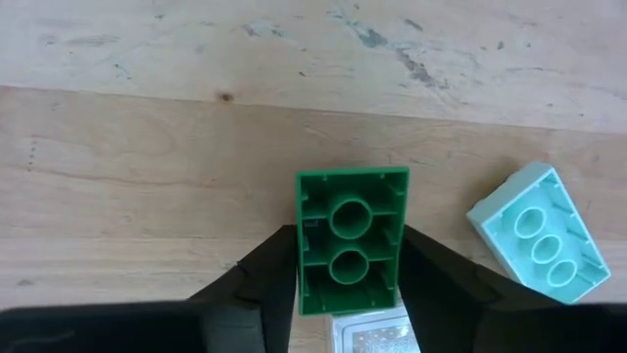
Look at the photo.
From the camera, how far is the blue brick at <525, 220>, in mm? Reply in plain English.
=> The camera sees the blue brick at <525, 220> at a depth of 117 mm.
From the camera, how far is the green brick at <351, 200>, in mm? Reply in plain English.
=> The camera sees the green brick at <351, 200> at a depth of 89 mm.
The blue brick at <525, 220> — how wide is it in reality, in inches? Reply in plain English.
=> Measured across, the blue brick at <525, 220> comes to 1.3 in.
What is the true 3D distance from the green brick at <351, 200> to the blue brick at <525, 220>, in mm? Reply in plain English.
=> From the green brick at <351, 200> to the blue brick at <525, 220> it is 74 mm.
